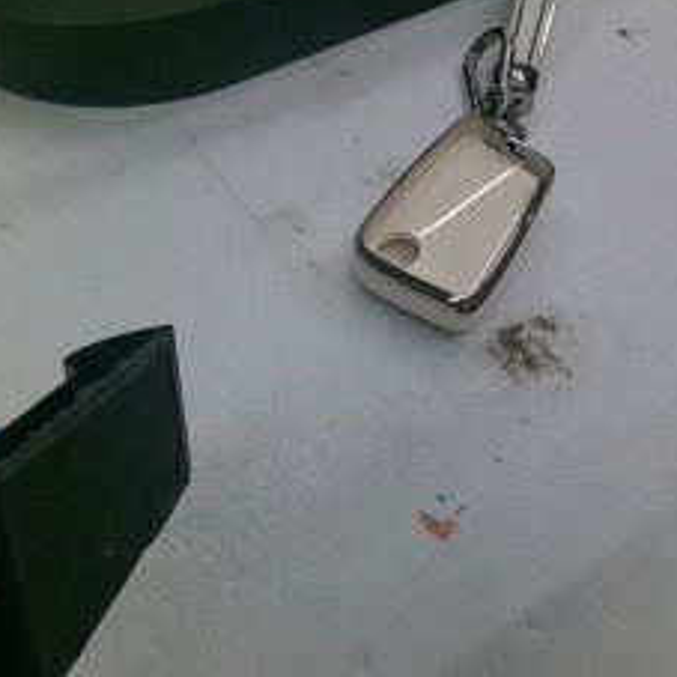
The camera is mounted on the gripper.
viewer distance to the small key fob at (448, 225): 18.2 cm.
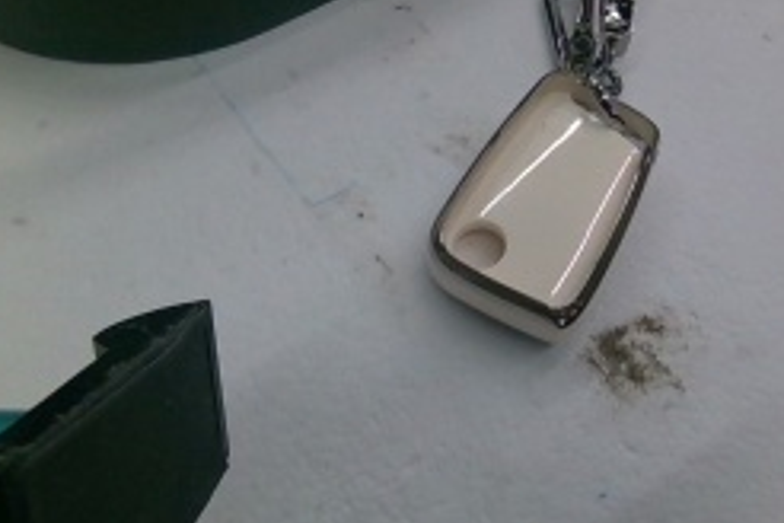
viewer distance to the small key fob at (537, 215): 16.5 cm.
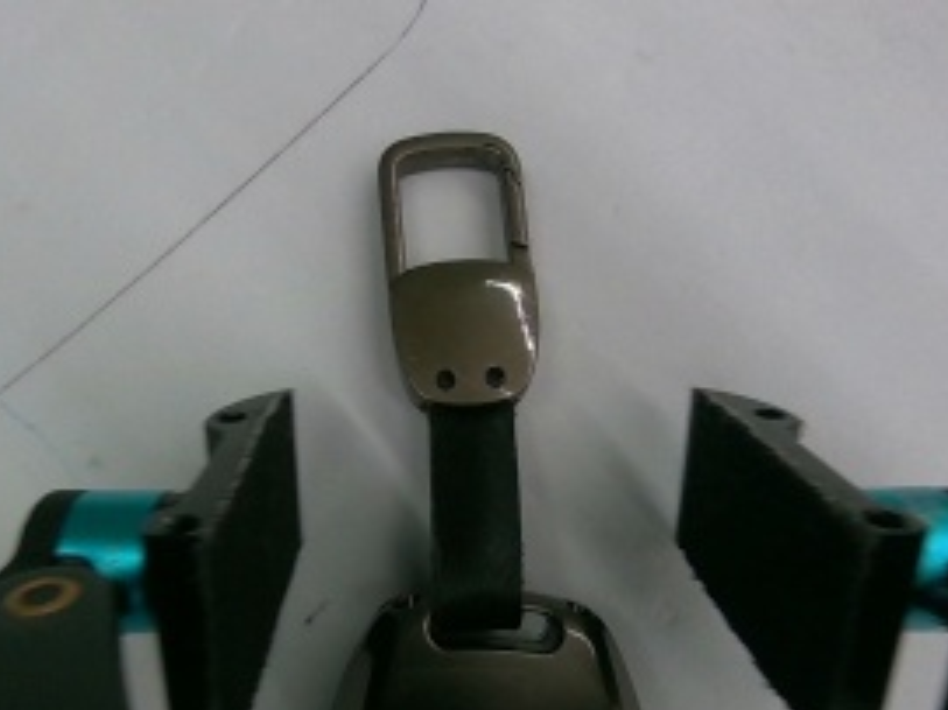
viewer distance to the metal clasp at (460, 299): 10.3 cm.
